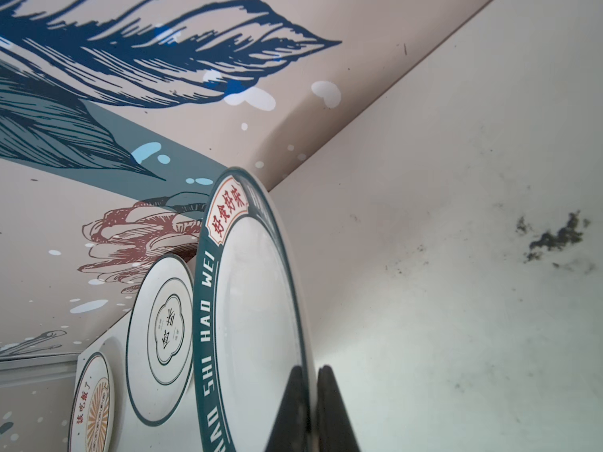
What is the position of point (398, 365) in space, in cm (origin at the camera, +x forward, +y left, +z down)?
(16.2, -6.0, 8.0)

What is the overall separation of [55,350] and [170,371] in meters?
0.435

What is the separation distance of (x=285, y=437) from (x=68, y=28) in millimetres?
219

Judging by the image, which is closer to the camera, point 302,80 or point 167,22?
point 167,22

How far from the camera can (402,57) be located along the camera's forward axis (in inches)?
8.00

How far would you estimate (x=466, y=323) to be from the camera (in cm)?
14.3

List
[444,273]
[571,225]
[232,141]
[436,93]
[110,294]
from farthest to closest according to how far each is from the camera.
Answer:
1. [110,294]
2. [232,141]
3. [436,93]
4. [444,273]
5. [571,225]

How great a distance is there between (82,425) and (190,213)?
1.422 feet

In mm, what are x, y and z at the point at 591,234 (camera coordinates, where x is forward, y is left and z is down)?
(118, -134, 4)

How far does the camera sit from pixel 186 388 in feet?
0.980

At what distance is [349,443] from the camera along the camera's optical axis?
0.062 m

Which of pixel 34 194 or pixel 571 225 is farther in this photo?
pixel 34 194

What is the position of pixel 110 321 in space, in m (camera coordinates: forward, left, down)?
(0.507, 0.350, 0.164)

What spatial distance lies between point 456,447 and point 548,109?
0.174m

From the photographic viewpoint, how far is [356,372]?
178mm

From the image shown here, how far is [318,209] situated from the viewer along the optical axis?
22.8 cm

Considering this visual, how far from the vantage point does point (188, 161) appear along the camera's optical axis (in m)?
0.250

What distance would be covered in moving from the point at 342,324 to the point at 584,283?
0.132 meters

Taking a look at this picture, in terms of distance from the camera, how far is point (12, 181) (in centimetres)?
22.9

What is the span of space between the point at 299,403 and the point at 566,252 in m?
0.140

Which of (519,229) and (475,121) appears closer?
(519,229)

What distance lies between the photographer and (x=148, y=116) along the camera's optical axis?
0.682 ft

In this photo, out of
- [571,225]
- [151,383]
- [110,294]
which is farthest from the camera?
[110,294]
